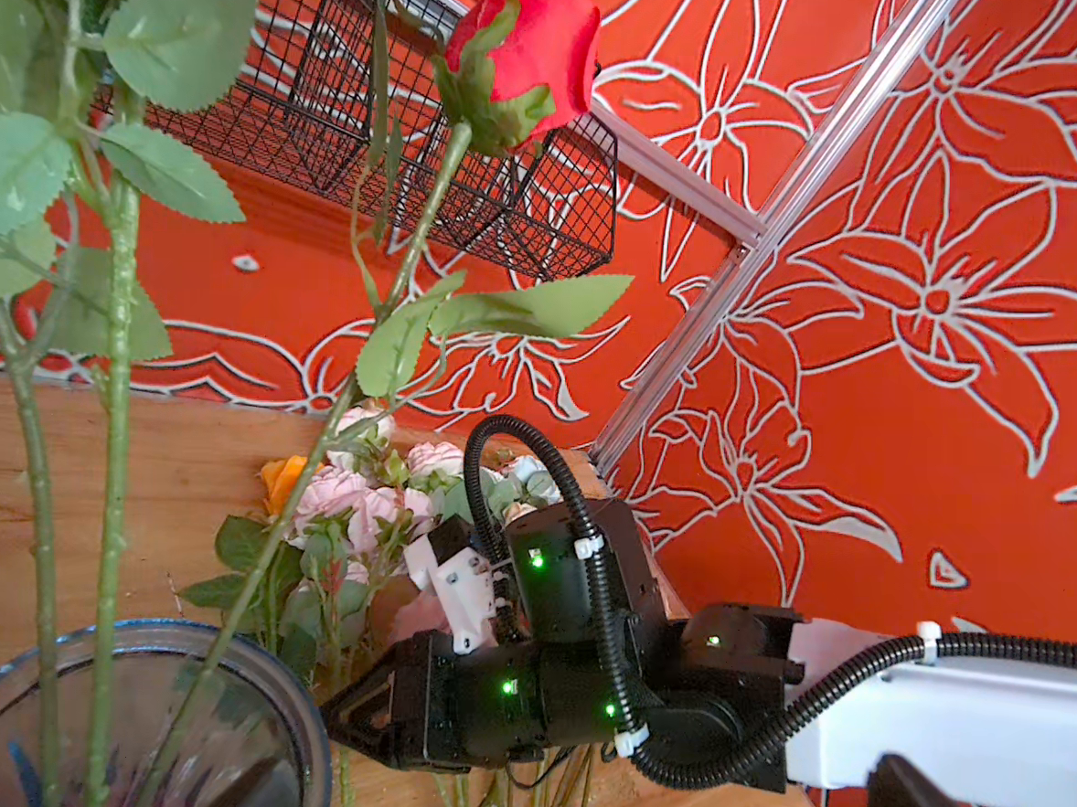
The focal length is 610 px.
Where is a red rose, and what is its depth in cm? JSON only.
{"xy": [517, 67], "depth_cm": 20.8}
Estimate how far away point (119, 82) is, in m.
0.151
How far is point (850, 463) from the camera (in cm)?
75.1
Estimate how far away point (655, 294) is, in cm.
84.5
